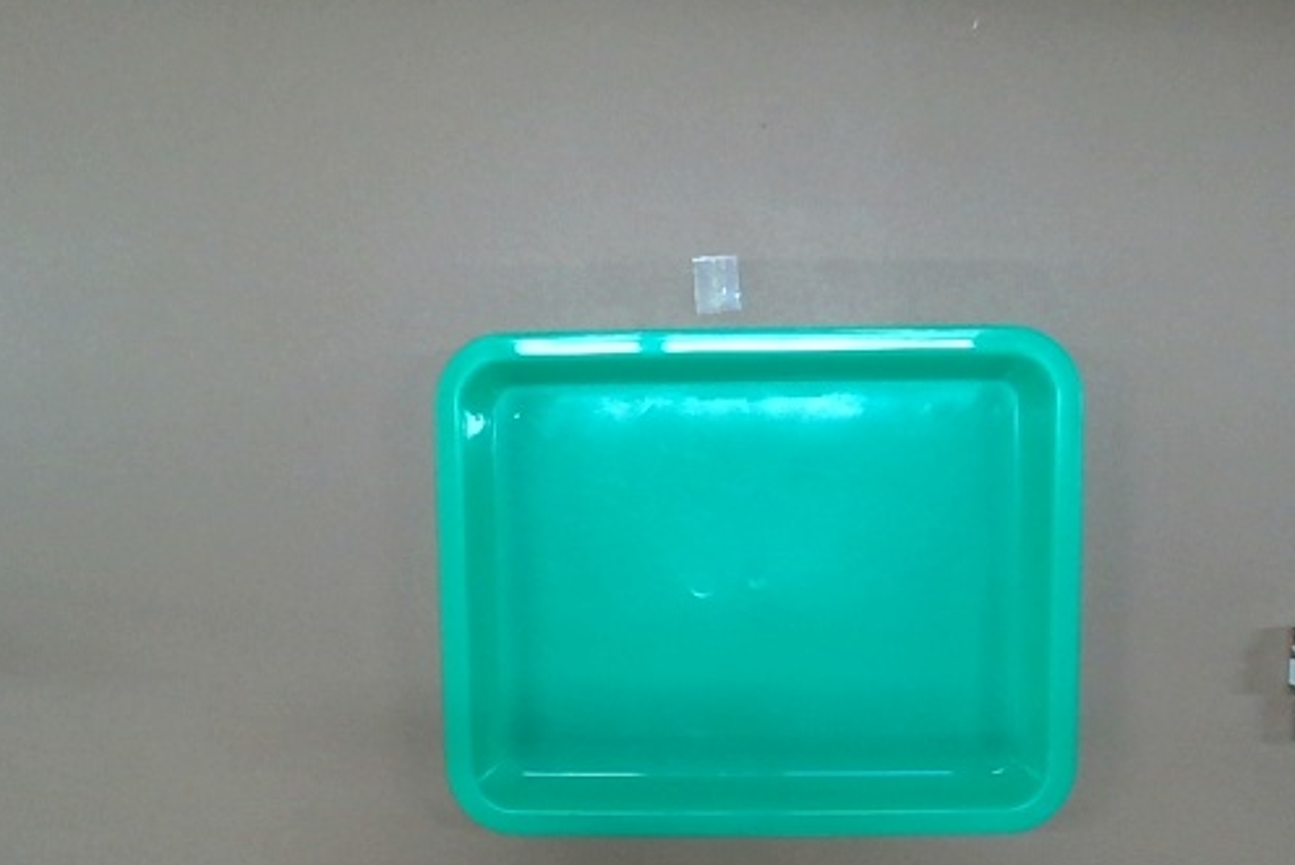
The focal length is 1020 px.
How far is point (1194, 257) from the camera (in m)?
0.535
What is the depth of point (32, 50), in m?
0.542
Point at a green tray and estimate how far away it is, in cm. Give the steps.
Pixel: (761, 568)
Endpoints: (441, 585), (1075, 578)
Apparent span = √((1075 − 441)² + (585 − 578)²) = 634 px
Real span ≈ 33.3 cm
Distance = focal length × real span ÷ apparent span = 1020 × 33.3 ÷ 634 = 53.6 cm
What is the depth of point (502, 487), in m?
0.556
